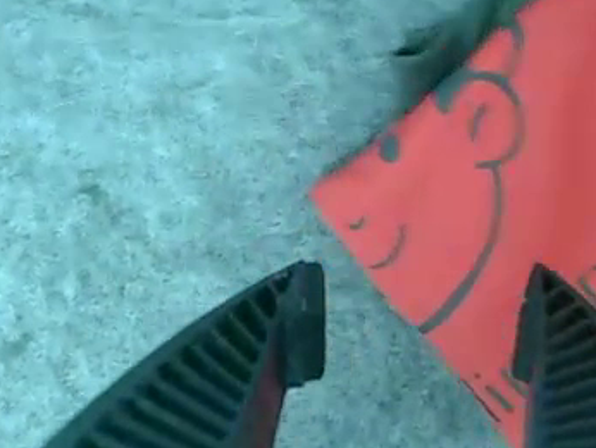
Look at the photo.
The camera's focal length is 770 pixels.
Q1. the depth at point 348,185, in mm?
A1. 238 mm

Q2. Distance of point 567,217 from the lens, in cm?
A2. 22.3 cm

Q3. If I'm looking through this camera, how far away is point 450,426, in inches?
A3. 11.0 in

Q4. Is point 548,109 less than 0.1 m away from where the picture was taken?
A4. nope

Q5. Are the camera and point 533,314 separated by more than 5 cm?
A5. yep

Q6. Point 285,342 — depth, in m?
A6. 0.122 m

